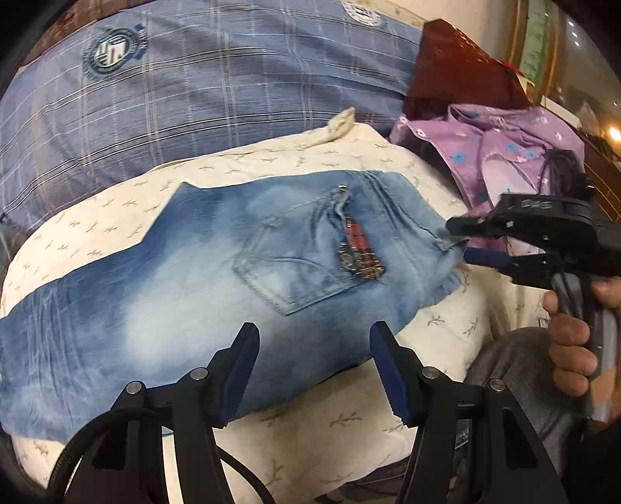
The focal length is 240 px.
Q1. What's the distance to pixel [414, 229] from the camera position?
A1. 21.6 centimeters

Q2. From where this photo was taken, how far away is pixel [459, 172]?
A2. 32.9 centimeters

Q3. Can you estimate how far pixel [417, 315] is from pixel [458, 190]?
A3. 27.6 centimeters

